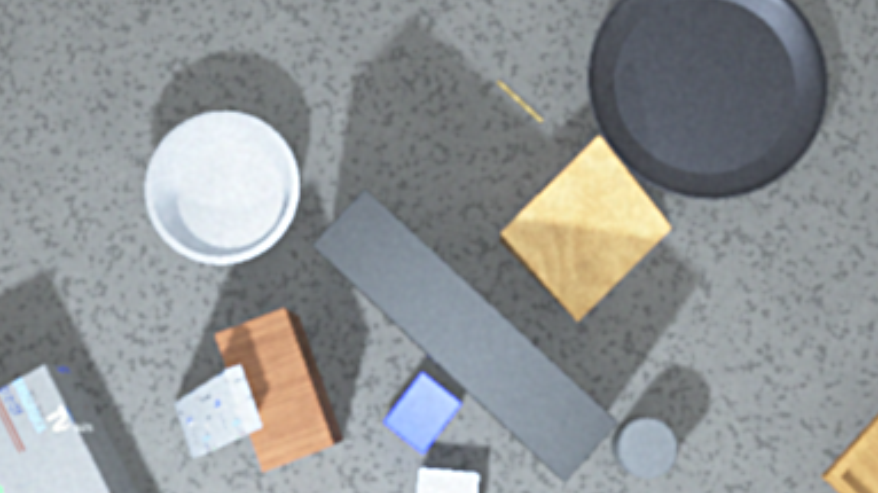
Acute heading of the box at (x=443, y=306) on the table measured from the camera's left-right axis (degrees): 43
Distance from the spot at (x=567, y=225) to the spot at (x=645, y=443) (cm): 16.9
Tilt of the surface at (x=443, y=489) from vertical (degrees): 90
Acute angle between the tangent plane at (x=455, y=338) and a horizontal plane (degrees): 0
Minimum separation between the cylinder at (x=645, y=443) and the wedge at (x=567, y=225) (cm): 8.2
